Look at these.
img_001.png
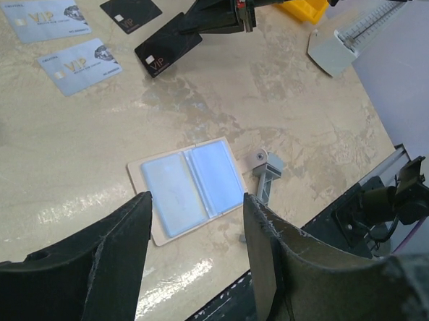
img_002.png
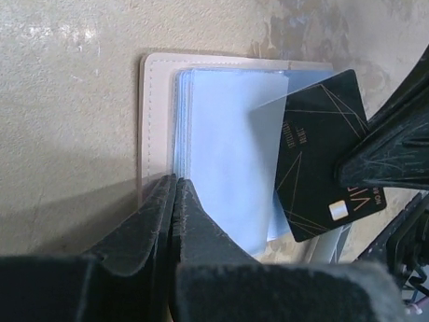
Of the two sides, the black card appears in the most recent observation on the right.
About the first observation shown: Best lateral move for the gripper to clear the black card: right.
